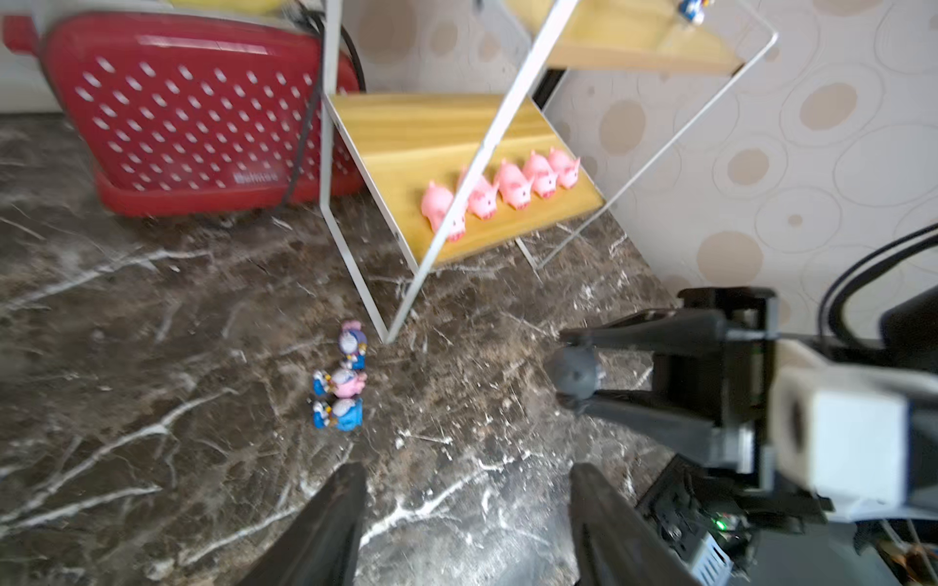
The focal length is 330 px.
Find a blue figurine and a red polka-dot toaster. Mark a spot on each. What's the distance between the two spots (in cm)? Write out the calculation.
Blue figurine: at (353, 343), depth ≈ 36.3 cm
Red polka-dot toaster: at (183, 92), depth ≈ 28.0 cm
Difference across the image ≈ 24.3 cm
Depth difference = 36.3 − 28.0 = 8.3 cm
Total distance = √(difference across the image² + depth difference²) = √(24.3² + 8.3²) = 25.7 cm
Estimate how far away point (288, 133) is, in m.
0.353
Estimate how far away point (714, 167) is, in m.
0.617
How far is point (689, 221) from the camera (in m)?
0.677
